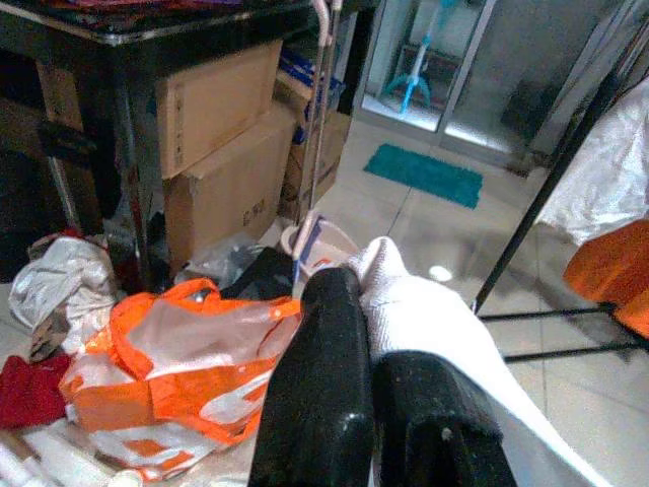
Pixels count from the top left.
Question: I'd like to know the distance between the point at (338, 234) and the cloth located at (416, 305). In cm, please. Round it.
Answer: about 130 cm

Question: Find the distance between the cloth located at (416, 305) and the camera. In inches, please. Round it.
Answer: about 3 in

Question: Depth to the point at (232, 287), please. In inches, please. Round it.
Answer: about 39 in

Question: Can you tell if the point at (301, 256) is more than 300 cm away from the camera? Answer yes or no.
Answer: no

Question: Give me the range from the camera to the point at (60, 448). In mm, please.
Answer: about 764 mm

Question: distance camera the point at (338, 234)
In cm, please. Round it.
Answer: about 137 cm

